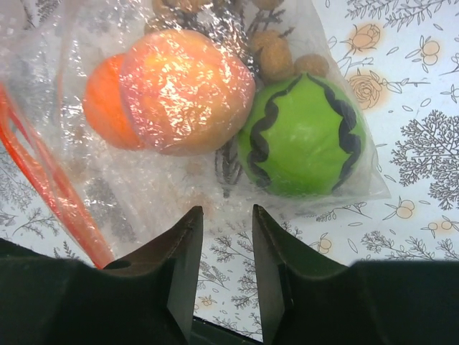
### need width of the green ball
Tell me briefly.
Around 2.6 inches across.

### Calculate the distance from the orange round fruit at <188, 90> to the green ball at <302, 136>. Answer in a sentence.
They're about 2.6 inches apart.

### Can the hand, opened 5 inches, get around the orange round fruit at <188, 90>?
yes

